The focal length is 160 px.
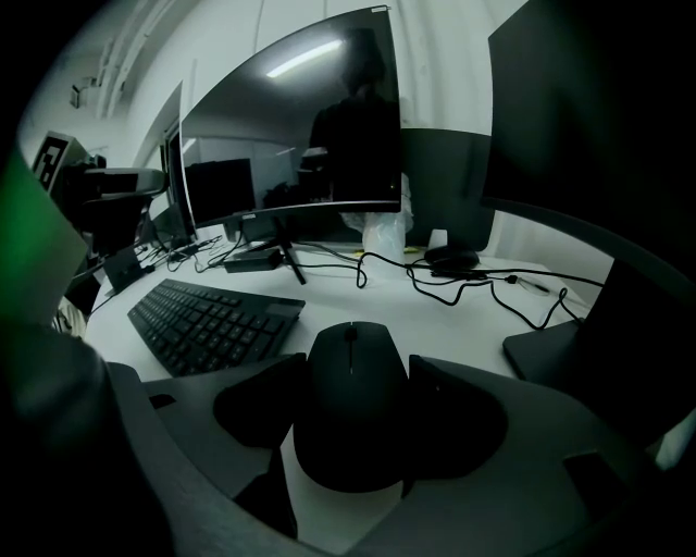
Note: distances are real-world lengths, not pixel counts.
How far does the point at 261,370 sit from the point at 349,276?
0.705 ft

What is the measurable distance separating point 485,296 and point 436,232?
169 millimetres

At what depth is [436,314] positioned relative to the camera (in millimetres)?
184

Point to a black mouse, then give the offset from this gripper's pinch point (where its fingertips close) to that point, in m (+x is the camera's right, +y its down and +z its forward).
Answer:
[350, 392], offset (0.005, 0.010, -0.027)

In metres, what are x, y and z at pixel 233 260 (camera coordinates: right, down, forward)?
(-0.266, -0.037, 0.314)

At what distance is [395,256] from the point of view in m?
0.254

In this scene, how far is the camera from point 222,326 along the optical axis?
0.147m

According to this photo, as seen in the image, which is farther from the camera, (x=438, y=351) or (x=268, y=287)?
(x=268, y=287)

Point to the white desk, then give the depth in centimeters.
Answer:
[435, 316], 18.4 centimeters

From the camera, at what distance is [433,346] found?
5.84 inches

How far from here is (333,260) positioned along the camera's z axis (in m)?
0.338

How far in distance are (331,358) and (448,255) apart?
280 millimetres

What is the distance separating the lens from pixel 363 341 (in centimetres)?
11.1

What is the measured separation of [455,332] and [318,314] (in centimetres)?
16.1

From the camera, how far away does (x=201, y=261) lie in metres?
0.431

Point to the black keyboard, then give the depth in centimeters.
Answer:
[207, 316], 16.0 centimeters

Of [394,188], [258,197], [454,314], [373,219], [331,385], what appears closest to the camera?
[331,385]

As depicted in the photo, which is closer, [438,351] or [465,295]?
[438,351]

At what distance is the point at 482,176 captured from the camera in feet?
0.763

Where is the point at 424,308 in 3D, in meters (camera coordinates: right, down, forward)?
(0.089, 0.039, 0.197)
